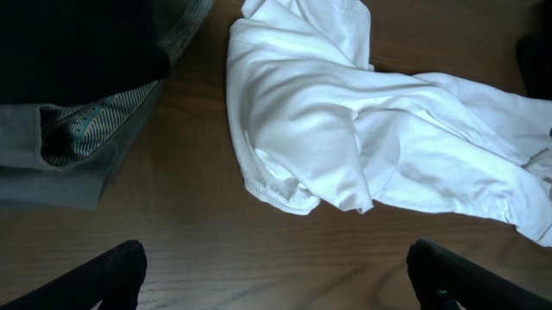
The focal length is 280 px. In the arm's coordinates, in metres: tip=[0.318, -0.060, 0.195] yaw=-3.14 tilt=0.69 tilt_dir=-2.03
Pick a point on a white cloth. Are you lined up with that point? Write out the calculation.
White cloth: at (415, 162)
Spot straight below the gripper: (206, 215)
Gap right in the image ≈ 0.267 m
Gap up in the image ≈ 0.068 m
Image right, in the arm's axes = (cos(yaw), sin(yaw)) = (cos(-3.14), sin(-3.14)) = (-1.000, -0.002)
Image up, in the arm's axes = (-sin(yaw), cos(yaw)) = (0.002, -1.000)
Move = gap right · image right + gap up · image up = 0.267 · (-1.000, -0.002) + 0.068 · (0.002, -1.000) = (-0.267, -0.069) m
New position = tip + move = (0.318, -0.060) + (-0.267, -0.069) = (0.051, -0.129) m
Distance to move = √((-0.267)² + (-0.069)²) = 0.276 m
Lined up (within 0.02 m)? 0.276 ≥ 0.02, so no
